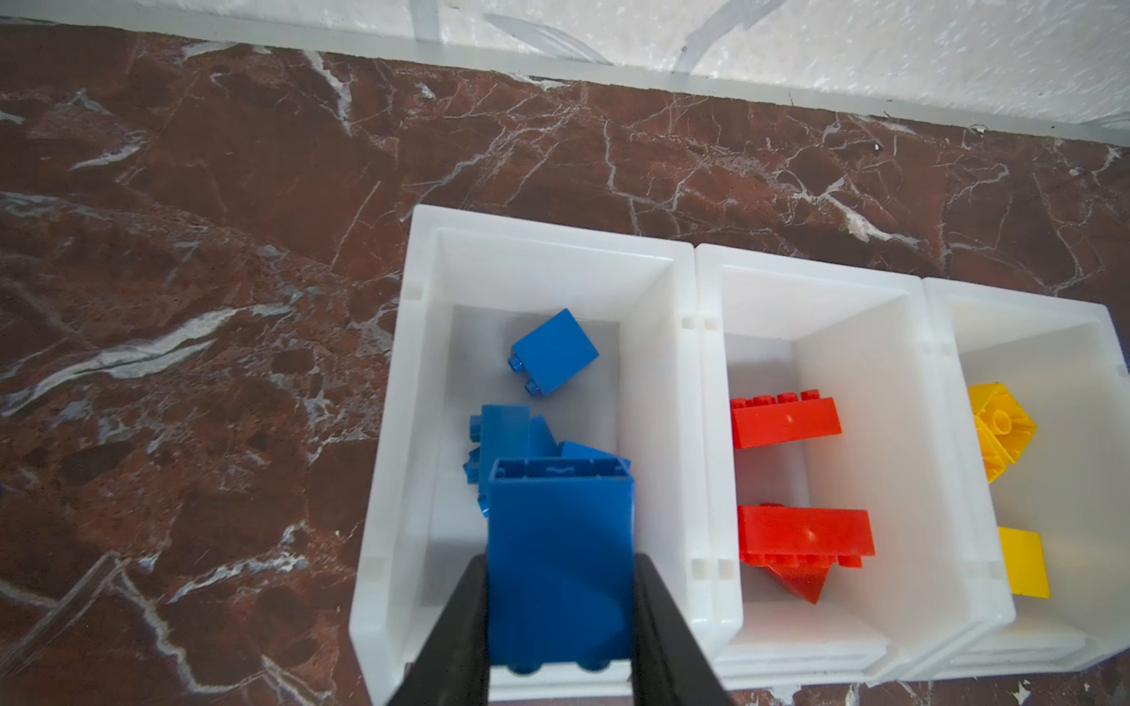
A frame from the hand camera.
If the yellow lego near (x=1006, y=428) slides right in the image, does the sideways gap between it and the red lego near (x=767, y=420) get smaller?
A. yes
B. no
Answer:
B.
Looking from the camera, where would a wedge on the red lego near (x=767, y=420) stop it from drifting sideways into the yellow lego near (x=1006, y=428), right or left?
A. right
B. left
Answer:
A.
